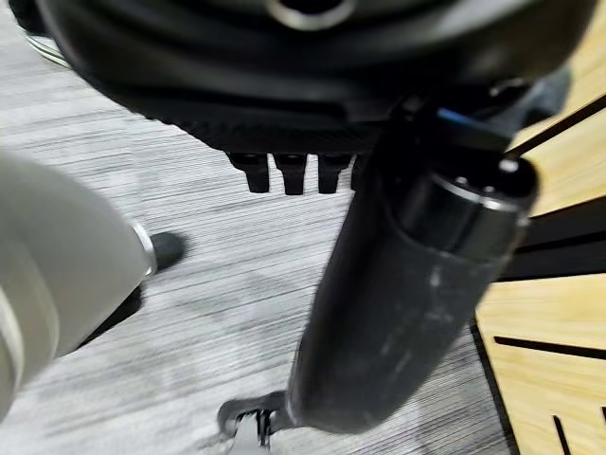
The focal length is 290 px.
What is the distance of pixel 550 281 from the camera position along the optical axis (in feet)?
1.357

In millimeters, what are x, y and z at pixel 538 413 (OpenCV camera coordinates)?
(377, 298, 487)

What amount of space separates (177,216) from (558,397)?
74.4cm

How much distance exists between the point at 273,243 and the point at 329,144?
564mm

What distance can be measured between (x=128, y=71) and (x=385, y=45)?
40 millimetres

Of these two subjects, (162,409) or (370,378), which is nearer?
(370,378)

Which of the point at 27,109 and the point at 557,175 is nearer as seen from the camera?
the point at 557,175

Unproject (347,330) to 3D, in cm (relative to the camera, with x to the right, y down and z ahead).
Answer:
(0.6, 1.9, 6.1)

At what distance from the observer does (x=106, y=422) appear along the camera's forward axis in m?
0.519

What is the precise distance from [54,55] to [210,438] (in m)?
0.872

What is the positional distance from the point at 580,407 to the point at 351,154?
1.846 ft

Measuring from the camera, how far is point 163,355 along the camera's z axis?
55.1 centimetres

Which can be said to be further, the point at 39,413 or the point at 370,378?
the point at 39,413

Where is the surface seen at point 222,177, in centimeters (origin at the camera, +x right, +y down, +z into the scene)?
(-20.6, -13.4, 63.3)

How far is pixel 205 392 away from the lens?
0.551 meters

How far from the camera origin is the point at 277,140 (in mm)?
70

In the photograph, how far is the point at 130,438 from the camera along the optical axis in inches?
20.52

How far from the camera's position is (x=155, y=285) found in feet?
1.865

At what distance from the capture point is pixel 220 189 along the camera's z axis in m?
0.627

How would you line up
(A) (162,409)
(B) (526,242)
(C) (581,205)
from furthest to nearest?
(A) (162,409) > (B) (526,242) > (C) (581,205)

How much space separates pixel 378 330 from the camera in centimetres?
5.8

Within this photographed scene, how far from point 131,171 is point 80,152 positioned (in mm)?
106

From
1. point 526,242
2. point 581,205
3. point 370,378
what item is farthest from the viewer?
point 526,242
